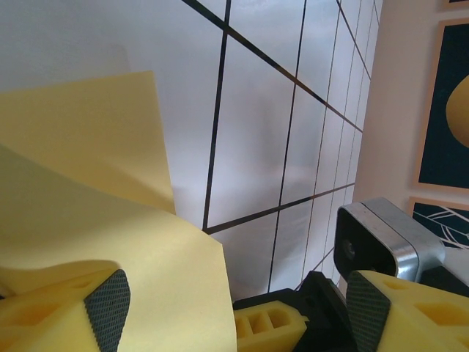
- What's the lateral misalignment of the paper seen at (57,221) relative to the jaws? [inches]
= 1.9 left
